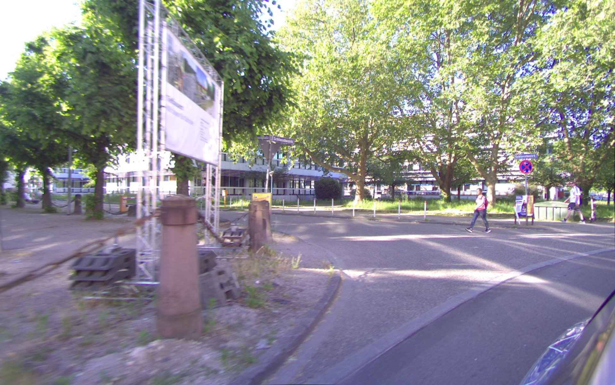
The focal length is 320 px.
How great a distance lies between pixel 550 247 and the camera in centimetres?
812

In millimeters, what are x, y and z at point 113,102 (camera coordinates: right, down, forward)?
(-4297, -1884, 7197)

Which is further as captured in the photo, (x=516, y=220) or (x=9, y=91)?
(x=516, y=220)

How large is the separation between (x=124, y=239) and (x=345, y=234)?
661cm

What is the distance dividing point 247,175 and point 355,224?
2322 centimetres

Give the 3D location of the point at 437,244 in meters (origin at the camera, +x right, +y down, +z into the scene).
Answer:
(3.62, 1.45, 8.59)

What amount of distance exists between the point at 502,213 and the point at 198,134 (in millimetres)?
17926

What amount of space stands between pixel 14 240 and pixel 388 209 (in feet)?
62.2

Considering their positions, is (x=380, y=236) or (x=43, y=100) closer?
(x=380, y=236)

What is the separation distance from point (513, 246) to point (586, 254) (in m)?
1.41

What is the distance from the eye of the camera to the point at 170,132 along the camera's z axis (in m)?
4.20

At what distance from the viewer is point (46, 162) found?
17.6 m

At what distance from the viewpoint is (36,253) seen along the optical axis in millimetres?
6563

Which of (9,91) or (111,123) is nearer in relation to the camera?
(111,123)

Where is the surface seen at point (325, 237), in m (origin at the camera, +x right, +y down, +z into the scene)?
(0.68, 1.47, 9.96)

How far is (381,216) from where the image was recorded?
16.9 m

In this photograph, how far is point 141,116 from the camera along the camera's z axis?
149 inches

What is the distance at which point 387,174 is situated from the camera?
41.1 m

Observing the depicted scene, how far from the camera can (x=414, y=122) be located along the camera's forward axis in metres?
25.4

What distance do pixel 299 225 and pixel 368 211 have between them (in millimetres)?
8506

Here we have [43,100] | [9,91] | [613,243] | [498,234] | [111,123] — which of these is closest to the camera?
[111,123]

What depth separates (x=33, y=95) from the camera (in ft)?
40.4

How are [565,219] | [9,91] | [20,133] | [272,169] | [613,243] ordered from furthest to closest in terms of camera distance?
1. [272,169]
2. [20,133]
3. [565,219]
4. [9,91]
5. [613,243]
